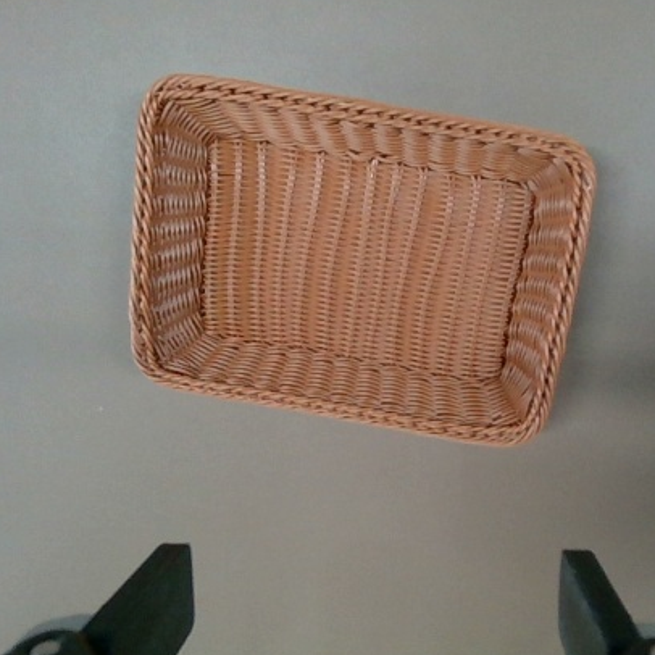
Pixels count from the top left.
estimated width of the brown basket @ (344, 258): 24.3 cm
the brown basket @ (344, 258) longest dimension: 34.4 cm
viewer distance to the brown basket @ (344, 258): 53.8 cm
